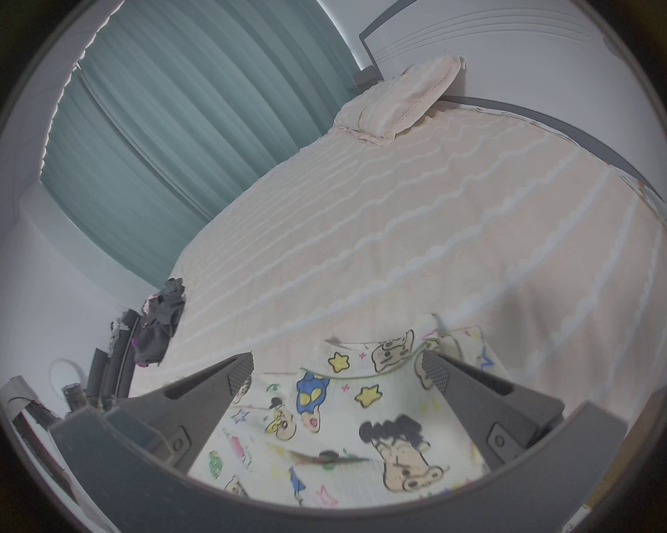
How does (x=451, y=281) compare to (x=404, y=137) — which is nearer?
(x=451, y=281)

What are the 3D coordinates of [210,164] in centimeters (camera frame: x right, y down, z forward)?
(-98.6, -82.1, 114.5)

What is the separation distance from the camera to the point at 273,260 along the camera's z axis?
370 millimetres

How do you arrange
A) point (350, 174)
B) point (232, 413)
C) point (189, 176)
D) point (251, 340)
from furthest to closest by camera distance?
point (189, 176)
point (350, 174)
point (251, 340)
point (232, 413)

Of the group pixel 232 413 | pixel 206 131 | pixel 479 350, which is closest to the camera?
pixel 479 350

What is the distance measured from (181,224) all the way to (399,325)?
205.6cm

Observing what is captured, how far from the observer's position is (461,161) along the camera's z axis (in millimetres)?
253

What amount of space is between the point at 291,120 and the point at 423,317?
150.7 cm

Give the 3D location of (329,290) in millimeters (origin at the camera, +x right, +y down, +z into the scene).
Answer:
(-5, 33, 250)

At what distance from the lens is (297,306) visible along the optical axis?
0.859 feet

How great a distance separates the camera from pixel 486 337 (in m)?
0.123

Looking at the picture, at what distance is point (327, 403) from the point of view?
141 millimetres

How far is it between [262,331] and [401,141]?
1.790ft

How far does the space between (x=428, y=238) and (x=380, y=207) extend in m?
0.110

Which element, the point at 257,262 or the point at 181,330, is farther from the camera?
the point at 181,330

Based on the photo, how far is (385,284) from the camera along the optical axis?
0.211 metres

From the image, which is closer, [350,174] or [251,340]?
[251,340]

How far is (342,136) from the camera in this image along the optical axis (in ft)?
2.274

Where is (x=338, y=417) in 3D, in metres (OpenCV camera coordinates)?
(0.005, 0.130, 0.127)

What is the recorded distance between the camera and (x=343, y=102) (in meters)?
1.093

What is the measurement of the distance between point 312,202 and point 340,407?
16.52 inches

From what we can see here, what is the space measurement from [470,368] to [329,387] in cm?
13.3

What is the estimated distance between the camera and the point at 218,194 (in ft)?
4.383
